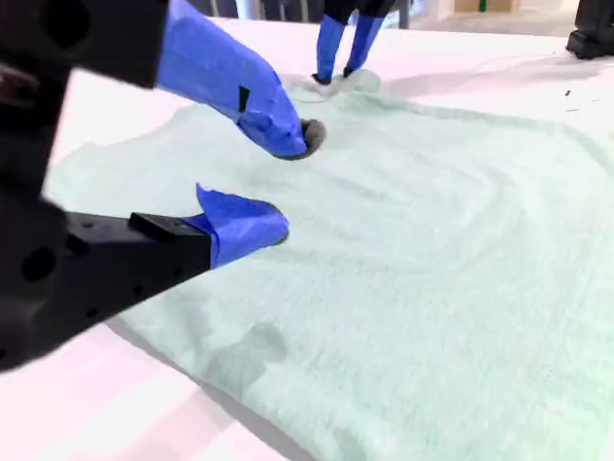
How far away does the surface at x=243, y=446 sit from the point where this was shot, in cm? ~11.9 cm.
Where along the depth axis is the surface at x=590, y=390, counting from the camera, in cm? ~12.1 cm.
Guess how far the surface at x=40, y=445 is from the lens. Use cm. ~12.6 cm.
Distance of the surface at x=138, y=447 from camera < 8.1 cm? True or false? False.
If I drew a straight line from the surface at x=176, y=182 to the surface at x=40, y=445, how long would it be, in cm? ~17.2 cm.
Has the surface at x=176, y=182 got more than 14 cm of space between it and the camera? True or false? True.
